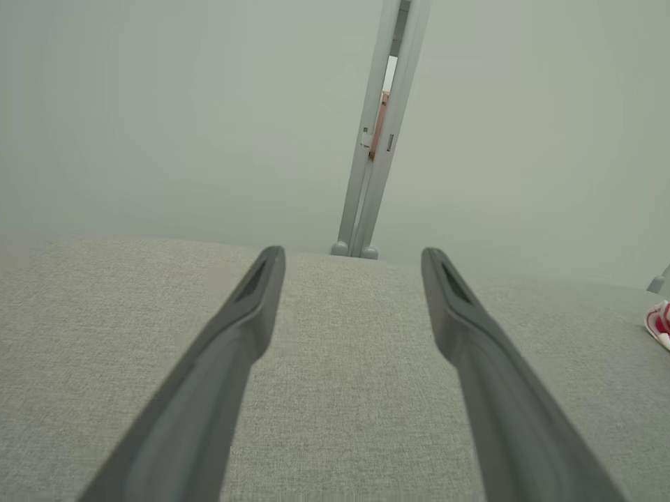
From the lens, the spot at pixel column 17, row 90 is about 57.5cm away.
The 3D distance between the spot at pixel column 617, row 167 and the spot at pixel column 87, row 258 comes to 105.8cm.
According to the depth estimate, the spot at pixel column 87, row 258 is 36.2cm from the camera.
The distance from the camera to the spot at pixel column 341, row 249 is 80.3cm.
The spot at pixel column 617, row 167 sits 78.5cm from the camera.
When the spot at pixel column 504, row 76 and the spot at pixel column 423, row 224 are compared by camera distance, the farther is the spot at pixel column 423, row 224.
